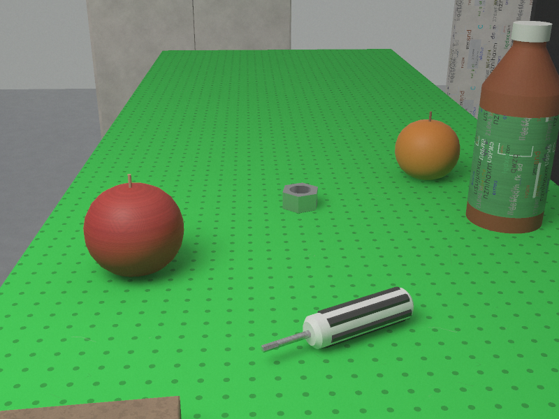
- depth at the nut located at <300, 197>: 604 mm
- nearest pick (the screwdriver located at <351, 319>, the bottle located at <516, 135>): the screwdriver
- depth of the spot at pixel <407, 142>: 666 mm
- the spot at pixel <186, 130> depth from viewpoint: 862 mm
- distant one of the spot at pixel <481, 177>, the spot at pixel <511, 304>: the spot at pixel <481, 177>
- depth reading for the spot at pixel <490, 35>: 1852 mm
